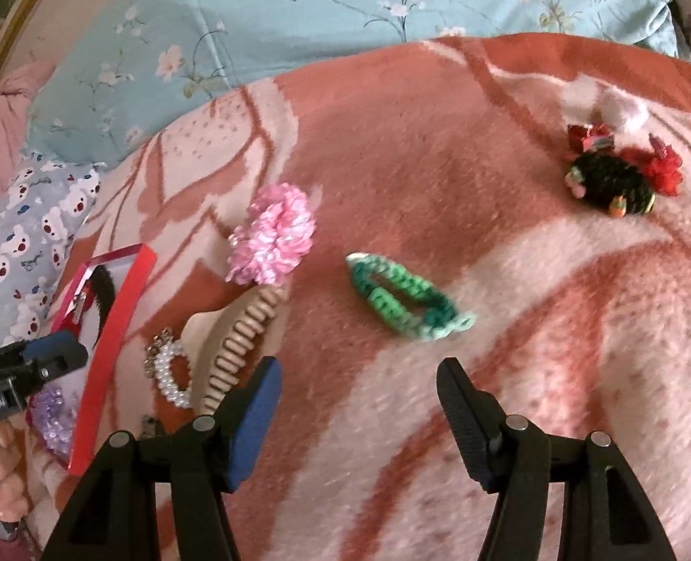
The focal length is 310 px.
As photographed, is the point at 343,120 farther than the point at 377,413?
Yes

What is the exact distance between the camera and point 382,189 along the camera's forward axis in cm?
25.2

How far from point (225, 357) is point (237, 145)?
30.7 cm

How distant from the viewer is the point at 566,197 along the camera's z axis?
172mm

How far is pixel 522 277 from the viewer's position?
15.8 centimetres

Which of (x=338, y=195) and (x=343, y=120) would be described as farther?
(x=343, y=120)

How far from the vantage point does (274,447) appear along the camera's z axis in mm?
161

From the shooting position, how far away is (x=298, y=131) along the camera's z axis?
0.358 metres

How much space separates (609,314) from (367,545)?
0.560ft

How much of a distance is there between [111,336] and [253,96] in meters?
0.354

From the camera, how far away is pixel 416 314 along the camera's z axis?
17.1cm

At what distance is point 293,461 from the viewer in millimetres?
150

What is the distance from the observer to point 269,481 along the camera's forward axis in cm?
14.6

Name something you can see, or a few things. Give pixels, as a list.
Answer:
- green bracelet (406, 299)

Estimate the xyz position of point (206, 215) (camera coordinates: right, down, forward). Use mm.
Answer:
(-166, -77, 341)

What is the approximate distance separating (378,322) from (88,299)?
0.424 meters

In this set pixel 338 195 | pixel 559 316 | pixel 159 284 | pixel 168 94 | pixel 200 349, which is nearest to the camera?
pixel 559 316

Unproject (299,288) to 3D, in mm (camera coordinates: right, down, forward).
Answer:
(-35, 6, 235)
